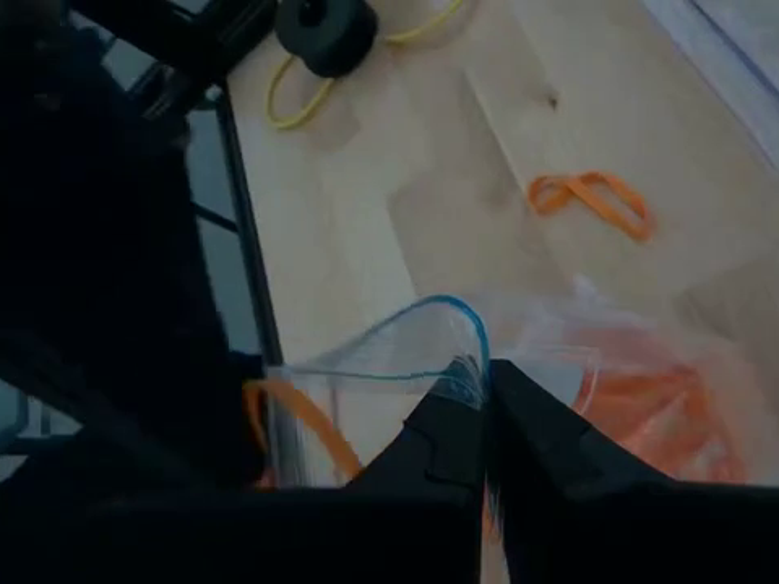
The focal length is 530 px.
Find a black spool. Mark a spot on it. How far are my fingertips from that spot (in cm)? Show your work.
Where the fingertips would meet: at (476, 382), depth ≈ 10.9 cm
Black spool: at (323, 26), depth ≈ 37.3 cm
Forward = object depth − fingertip depth = 37.3 − 10.9 = 26.4 cm
Right of the fingertips ≈ -8.3 cm
Down from the fingertips ≈ -20.9 cm
Total distance = √(forward² + right² + down²) = √(26.4² + (-8.3)² + (-20.9)²) = 34.7 cm
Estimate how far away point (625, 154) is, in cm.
27.3
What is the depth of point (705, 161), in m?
0.250
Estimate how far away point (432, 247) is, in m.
0.328
